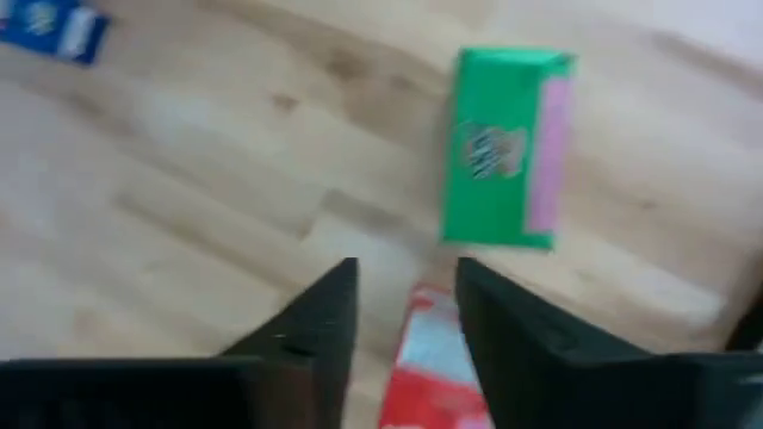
The green cereal box seen at (513, 81) would end up on which side, right or left, if the picture were turned through 360°?
Answer:
Right.
Should someone behind the camera, looking the same way, grab the green cereal box seen at (513, 81) with their right or left hand to avoid reaching across their body?
Answer:
Right.
